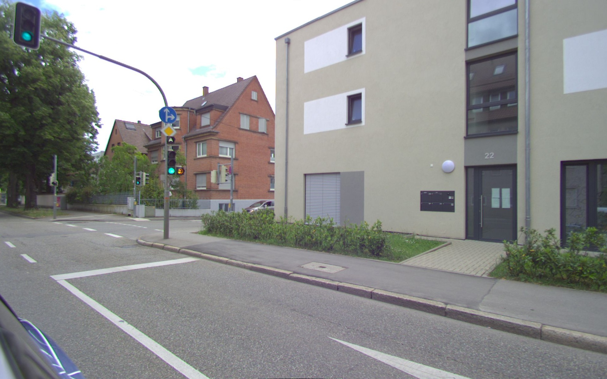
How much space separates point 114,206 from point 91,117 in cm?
856

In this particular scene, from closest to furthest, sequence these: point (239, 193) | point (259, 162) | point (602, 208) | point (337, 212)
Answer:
point (602, 208), point (337, 212), point (239, 193), point (259, 162)

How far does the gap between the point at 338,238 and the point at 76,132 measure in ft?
94.7

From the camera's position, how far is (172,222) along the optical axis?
62.5 ft

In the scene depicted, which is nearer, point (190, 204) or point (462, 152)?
point (462, 152)

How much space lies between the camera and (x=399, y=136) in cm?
1185

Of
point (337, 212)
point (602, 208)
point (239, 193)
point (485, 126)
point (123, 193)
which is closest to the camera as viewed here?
point (602, 208)

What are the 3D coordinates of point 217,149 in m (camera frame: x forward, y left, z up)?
(27.81, 7.17, 3.35)

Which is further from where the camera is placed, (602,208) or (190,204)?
(190,204)

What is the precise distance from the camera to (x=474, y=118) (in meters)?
11.6

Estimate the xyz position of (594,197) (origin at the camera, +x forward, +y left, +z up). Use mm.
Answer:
(8461, -7934, -228)

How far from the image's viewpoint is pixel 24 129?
25804mm

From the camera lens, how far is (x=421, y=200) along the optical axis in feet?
37.0

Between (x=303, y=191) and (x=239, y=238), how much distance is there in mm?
5173

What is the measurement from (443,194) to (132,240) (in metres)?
10.9

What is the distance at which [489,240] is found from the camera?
9.84 meters

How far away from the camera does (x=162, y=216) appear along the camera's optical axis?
2393 centimetres

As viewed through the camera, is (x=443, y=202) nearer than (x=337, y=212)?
Yes

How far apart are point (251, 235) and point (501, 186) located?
319 inches

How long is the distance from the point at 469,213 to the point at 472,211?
96 mm

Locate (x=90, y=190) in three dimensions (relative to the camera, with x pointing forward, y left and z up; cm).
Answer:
(3058, 2022, -17)

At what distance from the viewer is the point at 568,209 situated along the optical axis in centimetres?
882

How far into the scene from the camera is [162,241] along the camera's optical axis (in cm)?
1013
